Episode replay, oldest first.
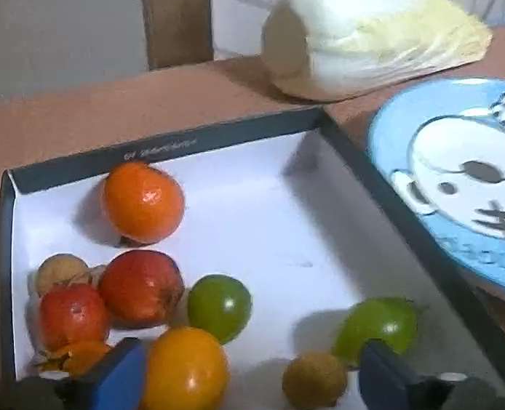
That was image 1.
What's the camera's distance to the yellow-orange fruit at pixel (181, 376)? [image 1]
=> 18.0cm.
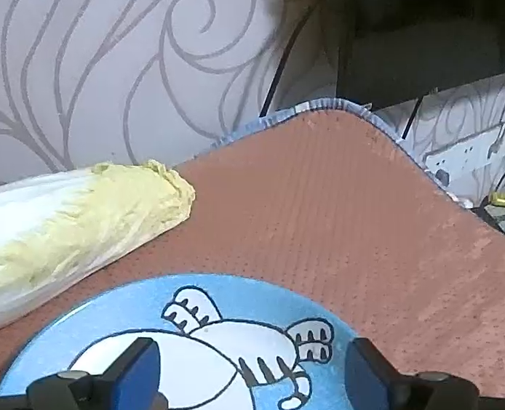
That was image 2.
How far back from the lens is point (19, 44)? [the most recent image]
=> 44.2cm.
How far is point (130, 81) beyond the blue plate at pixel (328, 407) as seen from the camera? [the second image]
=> 25.3cm.
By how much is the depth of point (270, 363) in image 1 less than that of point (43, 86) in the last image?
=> 25.9cm.
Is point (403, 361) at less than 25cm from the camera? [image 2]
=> No.
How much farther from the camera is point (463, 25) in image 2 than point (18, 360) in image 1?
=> 46.9cm.
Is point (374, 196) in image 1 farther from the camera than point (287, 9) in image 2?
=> No.
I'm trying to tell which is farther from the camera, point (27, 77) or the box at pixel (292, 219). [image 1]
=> Point (27, 77).
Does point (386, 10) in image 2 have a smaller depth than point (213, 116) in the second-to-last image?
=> No.
